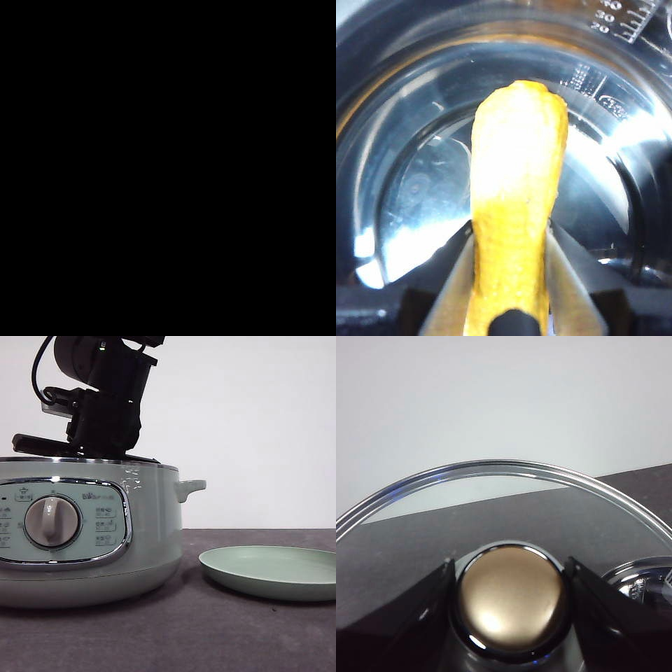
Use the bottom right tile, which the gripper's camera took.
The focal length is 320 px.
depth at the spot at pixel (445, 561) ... 27.8 in
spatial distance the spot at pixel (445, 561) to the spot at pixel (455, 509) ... 8.0 in
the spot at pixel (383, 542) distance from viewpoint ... 31.7 in
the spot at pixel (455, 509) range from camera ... 34.5 in
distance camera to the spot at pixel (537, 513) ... 31.3 in
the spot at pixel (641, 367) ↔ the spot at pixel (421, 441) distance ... 21.3 in
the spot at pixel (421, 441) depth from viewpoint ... 30.6 in
